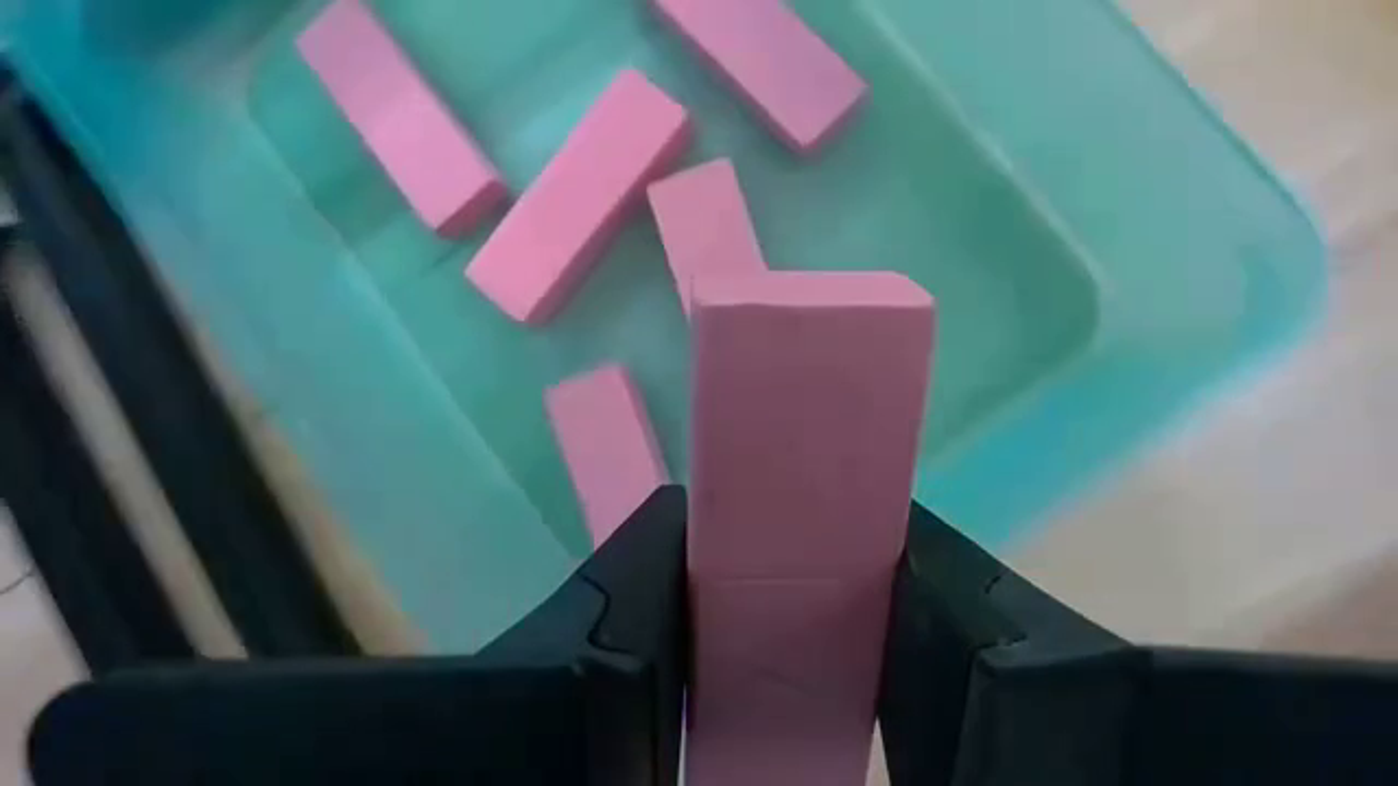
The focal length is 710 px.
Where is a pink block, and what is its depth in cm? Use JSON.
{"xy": [420, 143], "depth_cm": 21.6}
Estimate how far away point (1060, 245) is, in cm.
19.6
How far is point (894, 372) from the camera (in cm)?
7.2
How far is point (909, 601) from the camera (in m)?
0.074
